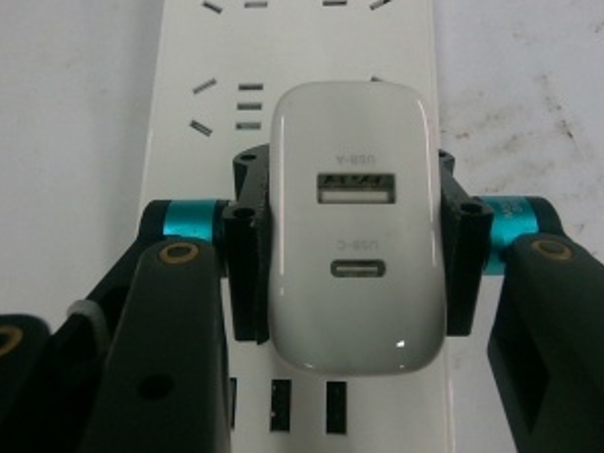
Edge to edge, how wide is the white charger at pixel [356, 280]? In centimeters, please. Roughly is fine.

roughly 3cm

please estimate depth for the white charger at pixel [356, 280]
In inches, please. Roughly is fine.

Maybe 3in.

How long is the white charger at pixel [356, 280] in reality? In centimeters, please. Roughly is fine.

6cm.

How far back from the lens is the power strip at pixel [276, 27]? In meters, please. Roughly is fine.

The camera is 0.14m from the power strip at pixel [276, 27].

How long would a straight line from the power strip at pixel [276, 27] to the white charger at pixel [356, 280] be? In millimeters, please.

They're about 91mm apart.

